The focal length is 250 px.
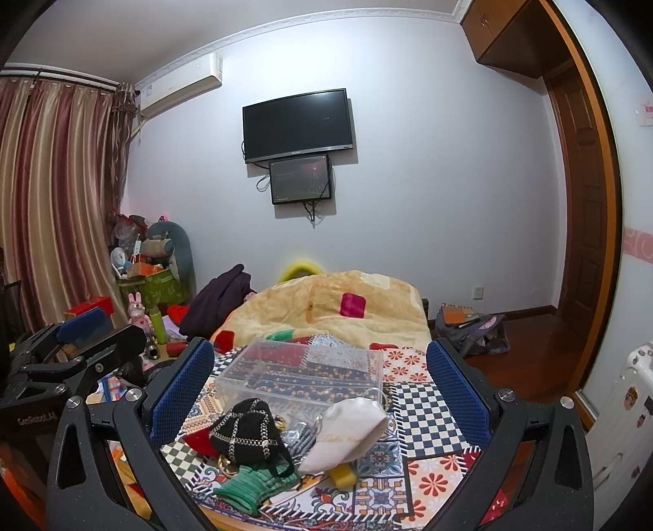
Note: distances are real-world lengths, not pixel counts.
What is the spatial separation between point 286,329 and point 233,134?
4.950 feet

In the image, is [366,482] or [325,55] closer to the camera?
[366,482]

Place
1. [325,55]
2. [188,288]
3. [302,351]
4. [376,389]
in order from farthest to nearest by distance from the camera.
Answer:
[188,288], [325,55], [302,351], [376,389]

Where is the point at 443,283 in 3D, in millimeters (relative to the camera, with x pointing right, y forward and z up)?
(866, 1619, -89)

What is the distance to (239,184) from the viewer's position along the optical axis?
1666 millimetres

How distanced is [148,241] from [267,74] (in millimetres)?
1611

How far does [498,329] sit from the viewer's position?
1.23 m

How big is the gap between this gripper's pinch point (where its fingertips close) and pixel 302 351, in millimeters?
369

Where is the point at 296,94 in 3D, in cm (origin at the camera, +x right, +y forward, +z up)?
(-15.9, 143.8, 122.7)

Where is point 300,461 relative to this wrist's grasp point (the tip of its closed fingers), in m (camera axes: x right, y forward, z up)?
(-0.025, 0.123, -0.205)

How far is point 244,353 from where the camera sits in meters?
0.44

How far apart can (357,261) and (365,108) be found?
104.3cm

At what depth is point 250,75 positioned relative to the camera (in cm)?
143.5

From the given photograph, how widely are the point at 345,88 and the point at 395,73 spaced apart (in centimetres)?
40.8

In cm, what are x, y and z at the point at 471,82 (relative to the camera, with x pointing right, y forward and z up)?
(110.5, 119.3, 136.9)

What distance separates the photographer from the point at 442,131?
4.441 feet

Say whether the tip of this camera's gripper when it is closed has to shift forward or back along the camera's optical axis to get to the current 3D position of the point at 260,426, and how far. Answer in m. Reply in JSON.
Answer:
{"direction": "forward", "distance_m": 0.136}

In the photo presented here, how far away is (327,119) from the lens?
1392mm

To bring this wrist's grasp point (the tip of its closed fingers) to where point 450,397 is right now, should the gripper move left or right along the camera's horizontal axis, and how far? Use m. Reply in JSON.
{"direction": "right", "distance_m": 0.053}

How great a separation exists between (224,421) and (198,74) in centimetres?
219.8

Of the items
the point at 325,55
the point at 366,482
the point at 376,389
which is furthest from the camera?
the point at 325,55

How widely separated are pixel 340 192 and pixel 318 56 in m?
1.07

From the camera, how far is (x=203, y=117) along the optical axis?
1.57m

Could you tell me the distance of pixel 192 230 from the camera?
180.8cm

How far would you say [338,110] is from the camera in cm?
136.8

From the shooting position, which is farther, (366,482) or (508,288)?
(508,288)

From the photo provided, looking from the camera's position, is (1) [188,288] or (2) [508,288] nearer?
(2) [508,288]
